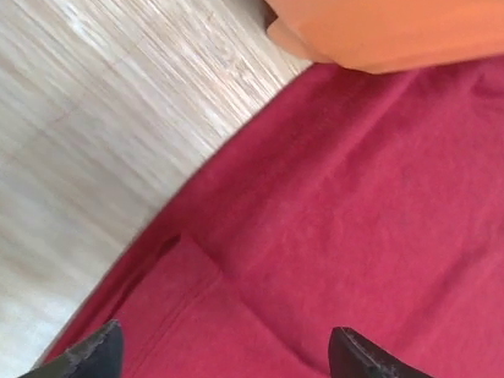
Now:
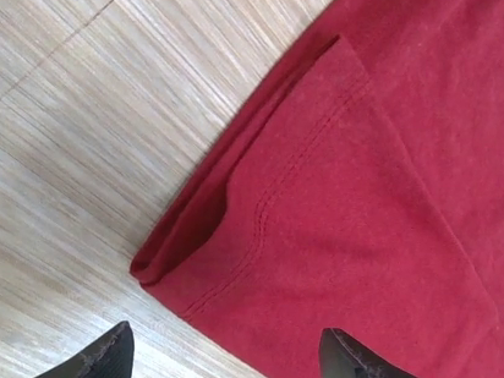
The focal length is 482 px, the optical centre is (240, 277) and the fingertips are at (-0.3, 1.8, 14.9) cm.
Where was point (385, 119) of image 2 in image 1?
[241, 307]
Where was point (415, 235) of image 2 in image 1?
out of view
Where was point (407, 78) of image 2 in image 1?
[282, 241]
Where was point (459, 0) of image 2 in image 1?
[334, 160]
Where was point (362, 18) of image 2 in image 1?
[219, 199]
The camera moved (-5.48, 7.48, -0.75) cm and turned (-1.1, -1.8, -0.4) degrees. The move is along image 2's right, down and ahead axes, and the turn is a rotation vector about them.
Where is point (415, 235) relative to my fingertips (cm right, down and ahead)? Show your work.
Match in image 1: out of view, so can't triangulate
Estimated depth ≈ 25.5 cm
Right of the camera = (x - centre x) * depth / focal length = (415 - 240) * 25.5 / 482 = 9.3 cm
Down from the camera = (y - centre y) * depth / focal length = (235 - 277) * 25.5 / 482 = -2.2 cm
From the fingertips = (right, down, depth) - fingertips = (9.3, -2.2, 25.5) - (-0.3, 1.8, 14.9) = (9.6, -4.0, 10.6) cm
Between the fingers? no
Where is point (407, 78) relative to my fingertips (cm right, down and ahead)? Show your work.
Match in image 1: (282, 241)
Lens distortion: small
Without the rotation = (282, 241) rotated by (1.1, 1.8, 0.4) degrees = (298, 232)
Parallax in y = 232 - 78 = 154 px
Pixels from centre = 232 - 277 = -45 px
Depth = (focal length * move down - pixels from centre * move ahead) / parallax = (482 * 7.48 - (-45) * (-0.75)) / 154 = (3605.36 - 33.75) / 154 = 3571.61 / 154 = 23.2 cm
Right of the camera = (x - centre x) * depth / focal length = (407 - 240) * 23.2 / 482 = 8.0 cm
Down from the camera = (y - centre y) * depth / focal length = (78 - 277) * 23.2 / 482 = -9.6 cm
From the fingertips = (right, down, depth) - fingertips = (8.0, -9.6, 23.2) - (-0.3, 1.8, 14.9) = (8.3, -11.4, 8.3) cm
Between the fingers? no
